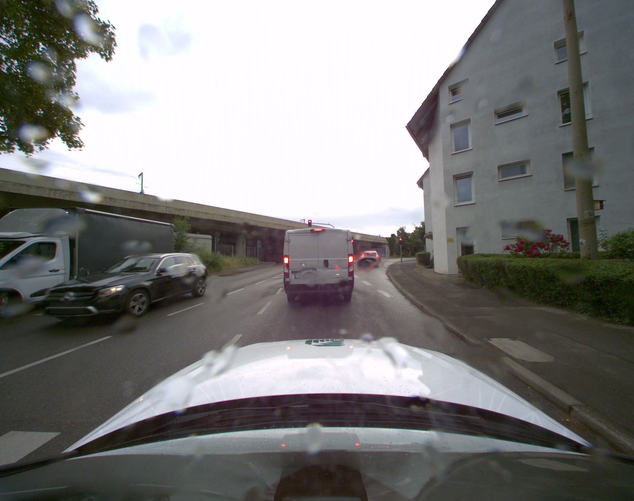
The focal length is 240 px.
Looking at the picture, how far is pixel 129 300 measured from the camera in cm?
600

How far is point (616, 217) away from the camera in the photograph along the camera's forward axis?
900cm

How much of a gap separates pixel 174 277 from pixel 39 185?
22.9 m

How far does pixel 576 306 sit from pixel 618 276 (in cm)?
128

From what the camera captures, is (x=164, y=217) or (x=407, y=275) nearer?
(x=407, y=275)

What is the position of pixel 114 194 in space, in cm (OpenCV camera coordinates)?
(-2016, -525, 2315)

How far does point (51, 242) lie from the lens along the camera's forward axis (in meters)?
7.48

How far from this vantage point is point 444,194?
1267 cm

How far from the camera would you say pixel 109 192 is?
74.9 feet

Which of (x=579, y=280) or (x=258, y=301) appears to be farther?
(x=258, y=301)

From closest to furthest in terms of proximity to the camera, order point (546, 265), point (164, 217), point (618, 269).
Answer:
point (618, 269)
point (546, 265)
point (164, 217)

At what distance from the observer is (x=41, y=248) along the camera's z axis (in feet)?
24.4

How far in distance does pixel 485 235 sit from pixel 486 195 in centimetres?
191

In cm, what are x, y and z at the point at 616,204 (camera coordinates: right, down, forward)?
(1118, -167, 900)

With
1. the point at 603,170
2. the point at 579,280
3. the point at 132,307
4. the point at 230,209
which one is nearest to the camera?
the point at 579,280

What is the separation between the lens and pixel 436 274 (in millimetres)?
13155

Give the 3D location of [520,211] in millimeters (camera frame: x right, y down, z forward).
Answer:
(8946, -1684, 10669)

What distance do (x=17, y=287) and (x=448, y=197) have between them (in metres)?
16.6

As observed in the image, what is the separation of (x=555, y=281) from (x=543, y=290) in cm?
59

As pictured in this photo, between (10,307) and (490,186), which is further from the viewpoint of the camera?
(490,186)

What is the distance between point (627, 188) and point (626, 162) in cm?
101

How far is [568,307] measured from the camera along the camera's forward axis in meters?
5.17

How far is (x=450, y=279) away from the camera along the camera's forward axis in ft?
35.3
